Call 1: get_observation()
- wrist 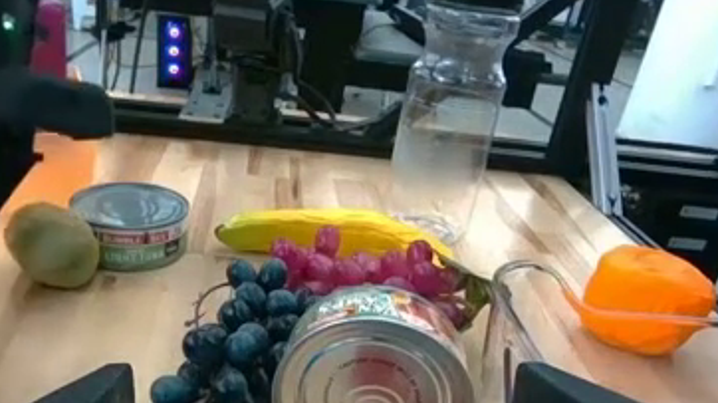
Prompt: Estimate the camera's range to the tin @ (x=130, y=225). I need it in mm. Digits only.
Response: 426

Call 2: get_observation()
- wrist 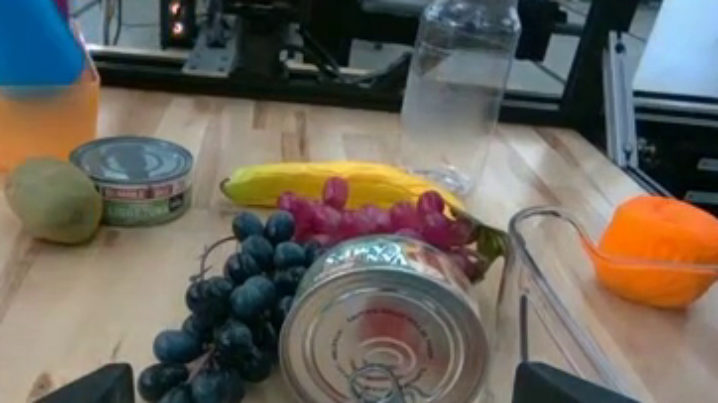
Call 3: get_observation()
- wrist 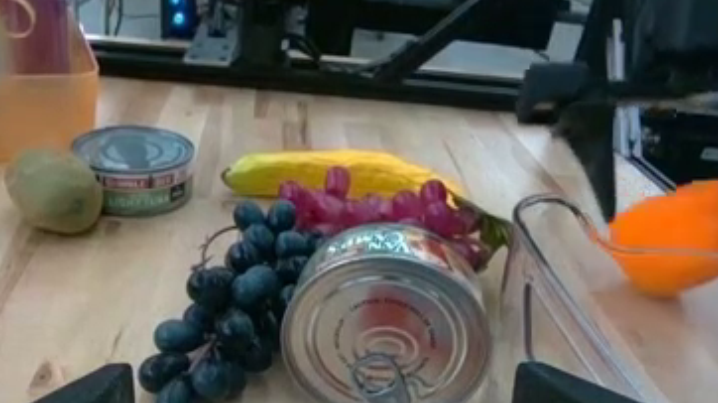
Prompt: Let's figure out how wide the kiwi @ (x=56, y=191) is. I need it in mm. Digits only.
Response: 56

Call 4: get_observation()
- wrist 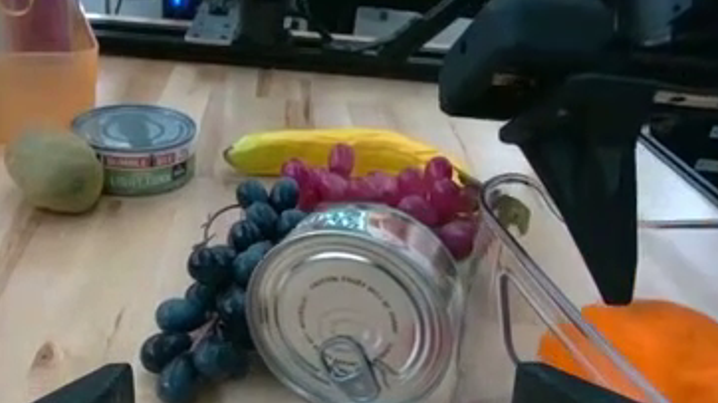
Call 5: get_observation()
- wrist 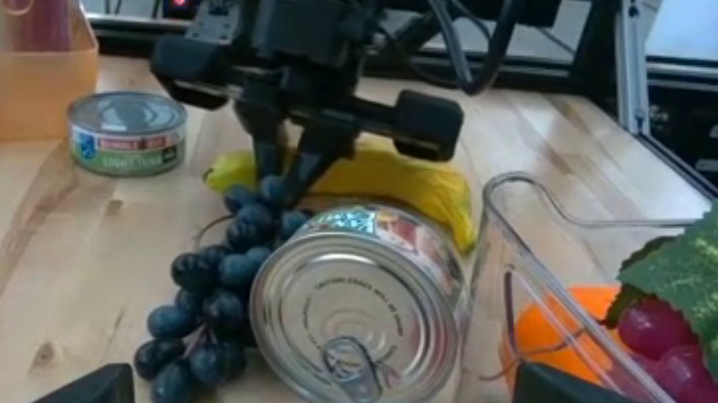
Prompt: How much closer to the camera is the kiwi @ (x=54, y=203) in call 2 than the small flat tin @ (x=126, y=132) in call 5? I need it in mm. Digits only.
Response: 62

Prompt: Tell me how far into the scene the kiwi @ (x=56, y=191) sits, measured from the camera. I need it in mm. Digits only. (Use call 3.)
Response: 385

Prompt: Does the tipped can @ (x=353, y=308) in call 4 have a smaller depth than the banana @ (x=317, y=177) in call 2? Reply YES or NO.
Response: YES

